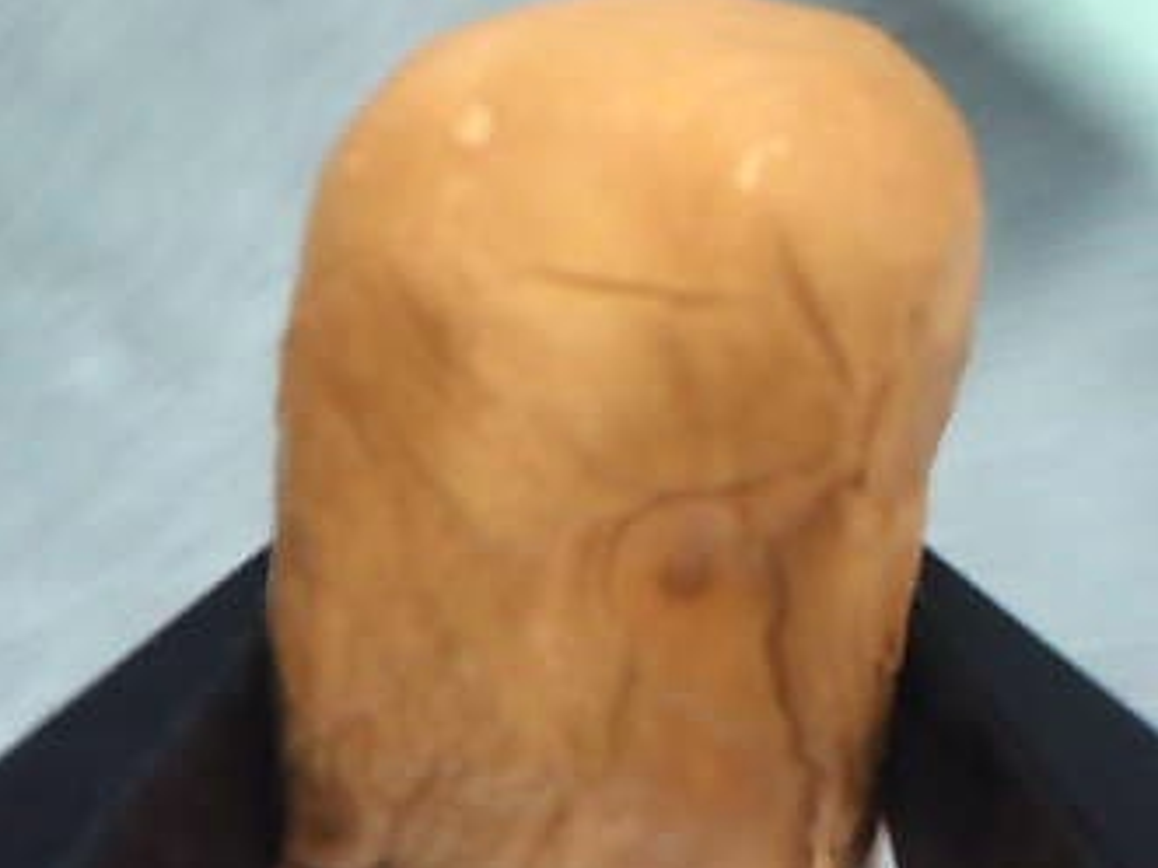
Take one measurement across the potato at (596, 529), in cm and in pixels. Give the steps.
Actual span ~ 4.0 cm
Opposite edges: (280, 472), (910, 587)
Apparent span = sqrt((910 - 280)**2 + (587 - 472)**2) = 640 px
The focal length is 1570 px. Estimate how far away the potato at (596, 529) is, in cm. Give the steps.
Depth = focal length * actual span / apparent span = 1570 * 4.0 / 640 = 9.8 cm
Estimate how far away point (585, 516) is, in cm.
9.1
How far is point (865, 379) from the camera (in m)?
0.092
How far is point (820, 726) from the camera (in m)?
0.095
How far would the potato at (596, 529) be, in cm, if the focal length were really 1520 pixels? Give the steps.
Depth = focal length * actual span / apparent span = 1520 * 4.0 / 640 = 9.5 cm
